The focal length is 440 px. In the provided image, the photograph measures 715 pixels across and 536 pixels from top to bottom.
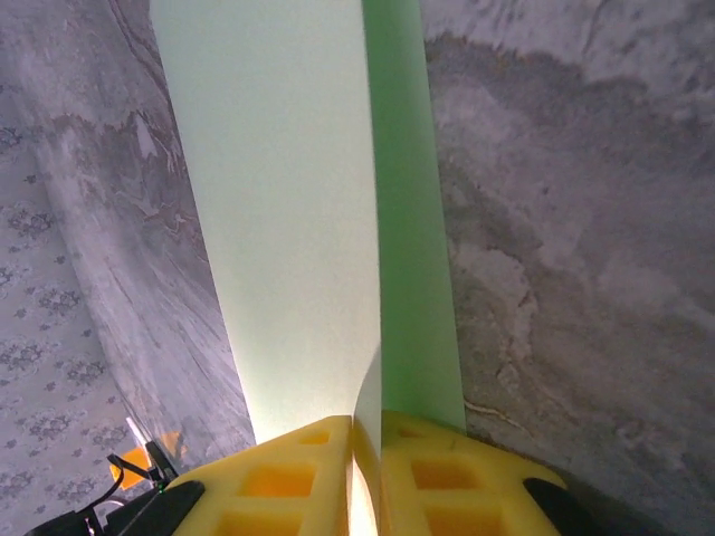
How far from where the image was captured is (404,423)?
8.4 centimetres

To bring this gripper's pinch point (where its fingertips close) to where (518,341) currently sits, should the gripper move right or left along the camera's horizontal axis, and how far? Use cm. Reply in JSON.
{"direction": "right", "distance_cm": 2.3}

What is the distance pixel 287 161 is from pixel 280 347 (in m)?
0.060

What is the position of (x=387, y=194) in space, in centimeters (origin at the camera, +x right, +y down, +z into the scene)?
(0.5, -1.3, 7.8)

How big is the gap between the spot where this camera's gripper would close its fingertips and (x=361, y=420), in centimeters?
0.3

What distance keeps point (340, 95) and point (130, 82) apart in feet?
0.437

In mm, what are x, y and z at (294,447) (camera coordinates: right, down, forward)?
(-11, 31, 75)

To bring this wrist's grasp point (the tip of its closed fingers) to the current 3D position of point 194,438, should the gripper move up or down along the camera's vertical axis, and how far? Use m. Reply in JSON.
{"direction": "down", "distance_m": 0.082}

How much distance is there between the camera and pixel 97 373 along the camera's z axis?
0.666m

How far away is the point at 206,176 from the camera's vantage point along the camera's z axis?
140mm

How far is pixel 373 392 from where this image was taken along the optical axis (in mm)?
93

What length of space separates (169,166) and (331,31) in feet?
0.368

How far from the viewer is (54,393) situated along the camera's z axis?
0.632 m

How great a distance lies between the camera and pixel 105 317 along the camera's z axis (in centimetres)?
49.9

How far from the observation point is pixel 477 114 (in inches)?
2.35

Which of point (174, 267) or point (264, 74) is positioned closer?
point (264, 74)

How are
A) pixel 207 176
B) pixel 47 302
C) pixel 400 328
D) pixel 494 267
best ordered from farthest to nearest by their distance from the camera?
pixel 47 302 → pixel 207 176 → pixel 400 328 → pixel 494 267

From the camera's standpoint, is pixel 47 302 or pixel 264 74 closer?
pixel 264 74

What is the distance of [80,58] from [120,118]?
0.055 meters

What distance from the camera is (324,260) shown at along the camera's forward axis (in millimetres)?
100

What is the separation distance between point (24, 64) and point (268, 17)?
42.6 cm

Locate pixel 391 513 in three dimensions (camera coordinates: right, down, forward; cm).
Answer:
(0.4, 3.3, 5.8)

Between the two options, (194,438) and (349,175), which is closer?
(349,175)

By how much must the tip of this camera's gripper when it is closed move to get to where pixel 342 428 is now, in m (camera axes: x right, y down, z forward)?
(-0.004, -0.005, -0.010)

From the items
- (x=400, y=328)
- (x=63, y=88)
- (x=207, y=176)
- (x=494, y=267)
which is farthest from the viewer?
(x=63, y=88)

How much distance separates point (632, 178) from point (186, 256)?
6.76 inches

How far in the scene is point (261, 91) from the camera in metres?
0.100
